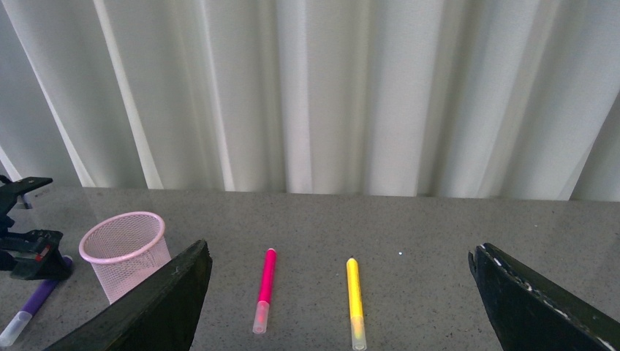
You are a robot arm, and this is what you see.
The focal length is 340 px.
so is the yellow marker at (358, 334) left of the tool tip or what No.
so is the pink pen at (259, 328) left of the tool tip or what Yes.
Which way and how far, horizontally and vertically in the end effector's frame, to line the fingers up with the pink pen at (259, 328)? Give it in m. Left: 0.065m, then down: 0.270m.
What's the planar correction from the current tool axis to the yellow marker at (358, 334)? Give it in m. Right: 0.048m, then down: 0.266m.
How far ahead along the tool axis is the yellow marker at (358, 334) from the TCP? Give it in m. 0.161m.
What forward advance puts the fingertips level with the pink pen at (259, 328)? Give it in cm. 17.0cm.
